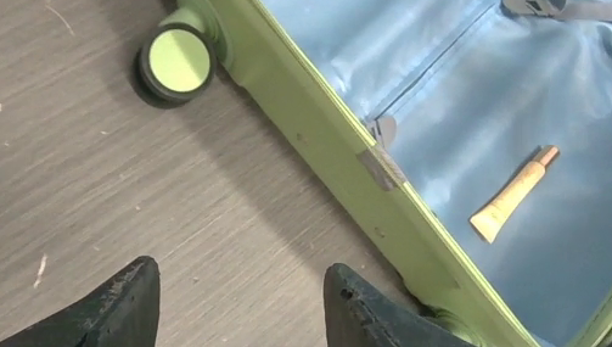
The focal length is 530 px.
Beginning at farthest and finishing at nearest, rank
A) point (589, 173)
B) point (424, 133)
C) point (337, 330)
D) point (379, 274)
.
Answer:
1. point (589, 173)
2. point (424, 133)
3. point (379, 274)
4. point (337, 330)

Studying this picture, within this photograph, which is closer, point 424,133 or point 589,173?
point 424,133

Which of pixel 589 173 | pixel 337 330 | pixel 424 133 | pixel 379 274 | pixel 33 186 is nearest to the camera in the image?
pixel 337 330

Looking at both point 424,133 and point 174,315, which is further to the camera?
point 424,133

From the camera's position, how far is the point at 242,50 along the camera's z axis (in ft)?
1.243

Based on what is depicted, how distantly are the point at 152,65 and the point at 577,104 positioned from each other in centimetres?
44.1

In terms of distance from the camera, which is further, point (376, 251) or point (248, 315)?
point (376, 251)

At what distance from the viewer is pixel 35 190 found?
0.362 m

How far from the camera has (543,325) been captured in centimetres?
43.2

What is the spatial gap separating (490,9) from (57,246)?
1.538ft

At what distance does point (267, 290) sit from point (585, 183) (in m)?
0.344

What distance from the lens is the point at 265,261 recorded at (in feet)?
1.393

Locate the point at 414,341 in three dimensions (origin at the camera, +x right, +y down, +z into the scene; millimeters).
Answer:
(18, 28, 87)

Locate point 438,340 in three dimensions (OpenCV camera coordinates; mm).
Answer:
(22, 28, 89)

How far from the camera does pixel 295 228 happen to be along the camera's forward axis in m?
0.441

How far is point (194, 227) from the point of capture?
40.6cm

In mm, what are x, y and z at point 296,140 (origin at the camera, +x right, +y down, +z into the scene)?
(-9, -25, 418)

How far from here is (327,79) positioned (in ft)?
1.463

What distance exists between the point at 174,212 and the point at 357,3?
0.834 feet

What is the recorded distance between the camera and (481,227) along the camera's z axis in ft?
1.659

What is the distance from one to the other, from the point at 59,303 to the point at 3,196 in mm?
86

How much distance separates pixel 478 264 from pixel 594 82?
0.803ft

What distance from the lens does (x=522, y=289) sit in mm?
488
